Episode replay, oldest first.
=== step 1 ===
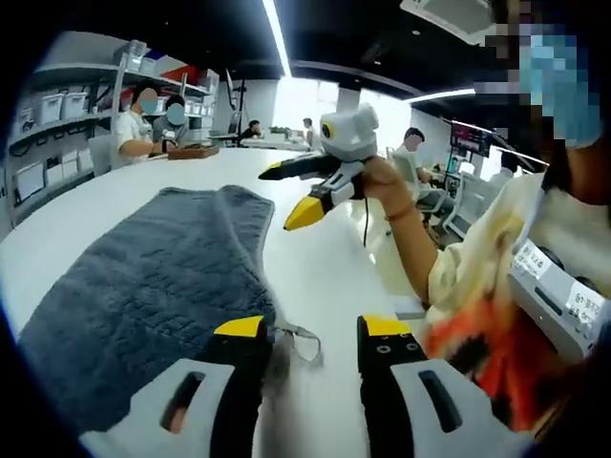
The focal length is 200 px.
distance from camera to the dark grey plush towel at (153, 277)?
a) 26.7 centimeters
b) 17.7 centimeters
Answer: b
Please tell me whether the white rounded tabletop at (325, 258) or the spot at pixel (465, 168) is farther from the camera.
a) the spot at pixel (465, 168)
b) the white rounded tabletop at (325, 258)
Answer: a
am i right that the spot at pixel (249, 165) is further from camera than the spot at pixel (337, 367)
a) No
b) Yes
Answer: b
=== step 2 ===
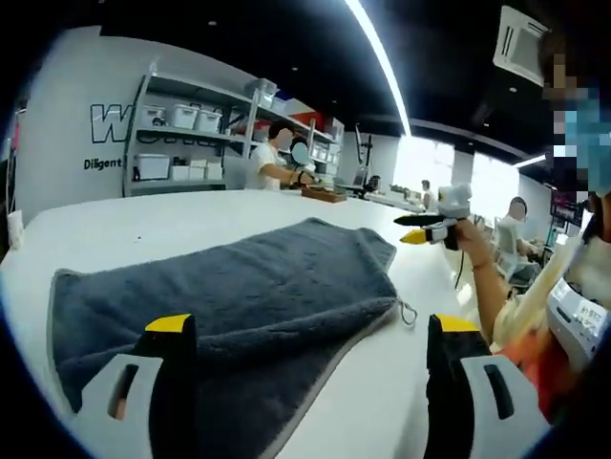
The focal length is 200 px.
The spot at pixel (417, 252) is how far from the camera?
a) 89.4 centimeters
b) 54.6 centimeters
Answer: b
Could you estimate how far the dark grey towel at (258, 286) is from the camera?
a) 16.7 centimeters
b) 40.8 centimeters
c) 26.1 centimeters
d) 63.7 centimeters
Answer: c
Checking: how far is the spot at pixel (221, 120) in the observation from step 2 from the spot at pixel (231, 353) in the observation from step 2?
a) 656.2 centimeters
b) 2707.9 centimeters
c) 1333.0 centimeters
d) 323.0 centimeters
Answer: d
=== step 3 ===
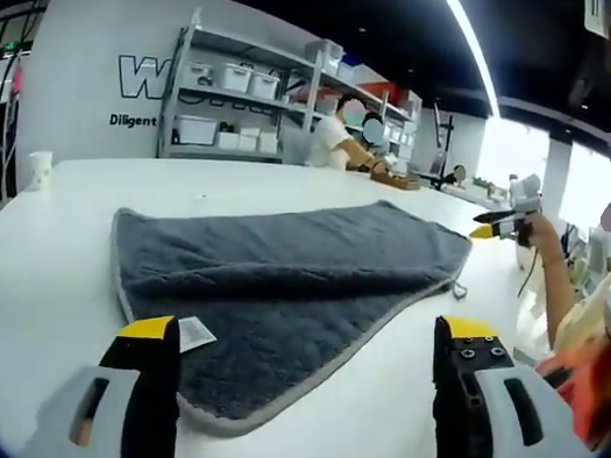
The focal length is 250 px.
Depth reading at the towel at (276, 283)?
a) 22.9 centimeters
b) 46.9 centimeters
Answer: a
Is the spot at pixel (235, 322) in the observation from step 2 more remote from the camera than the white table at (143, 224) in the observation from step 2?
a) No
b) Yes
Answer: a
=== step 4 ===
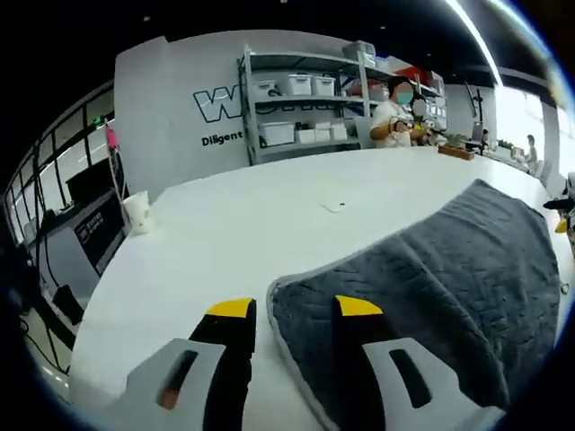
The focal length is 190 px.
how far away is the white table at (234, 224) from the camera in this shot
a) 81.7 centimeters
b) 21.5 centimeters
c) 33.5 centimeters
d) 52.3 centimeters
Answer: c
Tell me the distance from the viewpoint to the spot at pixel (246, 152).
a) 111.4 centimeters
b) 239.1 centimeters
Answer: b
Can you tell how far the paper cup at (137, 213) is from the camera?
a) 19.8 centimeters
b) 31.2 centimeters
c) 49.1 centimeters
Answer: b
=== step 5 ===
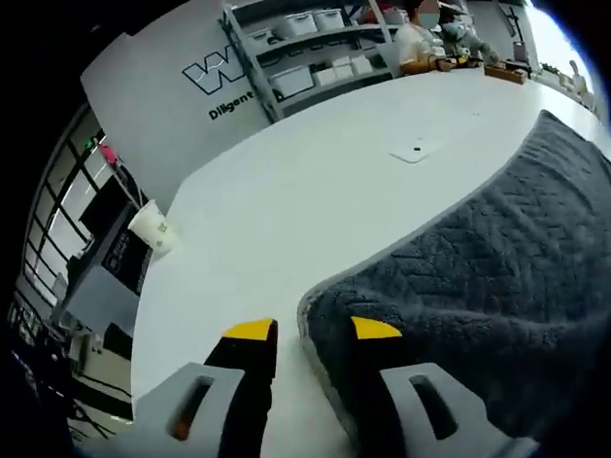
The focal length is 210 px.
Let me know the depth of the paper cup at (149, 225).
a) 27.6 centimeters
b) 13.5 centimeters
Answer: a
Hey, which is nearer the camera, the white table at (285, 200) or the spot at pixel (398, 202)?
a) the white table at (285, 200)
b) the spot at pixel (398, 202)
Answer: b
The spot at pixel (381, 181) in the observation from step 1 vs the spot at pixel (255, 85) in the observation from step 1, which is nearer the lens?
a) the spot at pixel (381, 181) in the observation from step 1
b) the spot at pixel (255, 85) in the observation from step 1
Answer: a
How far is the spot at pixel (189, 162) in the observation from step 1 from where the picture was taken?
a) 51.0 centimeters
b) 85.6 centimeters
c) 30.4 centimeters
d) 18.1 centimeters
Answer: b
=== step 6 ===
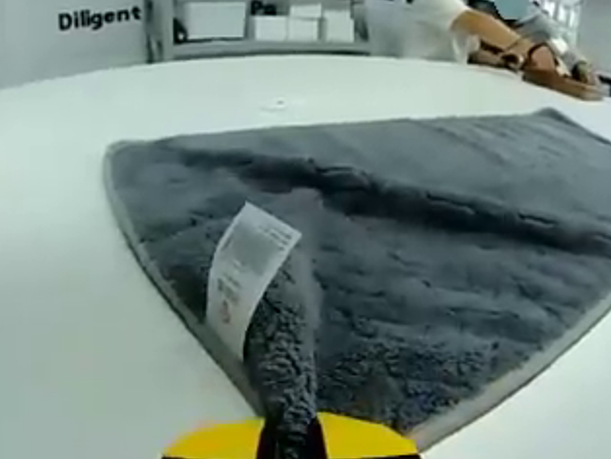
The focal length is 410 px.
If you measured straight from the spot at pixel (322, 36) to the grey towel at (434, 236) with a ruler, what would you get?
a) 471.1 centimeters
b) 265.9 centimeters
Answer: b
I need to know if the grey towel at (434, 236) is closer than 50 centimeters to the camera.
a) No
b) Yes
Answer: b
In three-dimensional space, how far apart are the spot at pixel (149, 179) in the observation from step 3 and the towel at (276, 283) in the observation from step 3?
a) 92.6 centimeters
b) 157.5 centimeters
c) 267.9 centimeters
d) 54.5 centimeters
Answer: d
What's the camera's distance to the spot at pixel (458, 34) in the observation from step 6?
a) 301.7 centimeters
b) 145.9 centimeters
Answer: b
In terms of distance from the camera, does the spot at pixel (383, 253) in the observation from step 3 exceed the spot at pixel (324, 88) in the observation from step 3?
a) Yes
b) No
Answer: b
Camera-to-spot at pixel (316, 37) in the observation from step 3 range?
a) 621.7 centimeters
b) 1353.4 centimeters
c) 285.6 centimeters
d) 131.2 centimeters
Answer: c
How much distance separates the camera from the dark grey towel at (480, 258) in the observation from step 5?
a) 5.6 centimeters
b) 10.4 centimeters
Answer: b
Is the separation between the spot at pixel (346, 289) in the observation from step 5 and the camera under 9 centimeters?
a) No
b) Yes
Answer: a
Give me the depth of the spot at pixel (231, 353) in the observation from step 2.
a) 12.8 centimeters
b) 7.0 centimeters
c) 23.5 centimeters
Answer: a
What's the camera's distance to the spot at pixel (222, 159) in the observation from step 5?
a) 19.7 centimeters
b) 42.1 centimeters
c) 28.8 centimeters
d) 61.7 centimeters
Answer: d
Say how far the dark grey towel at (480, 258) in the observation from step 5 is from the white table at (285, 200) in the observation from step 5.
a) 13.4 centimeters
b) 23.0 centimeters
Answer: b
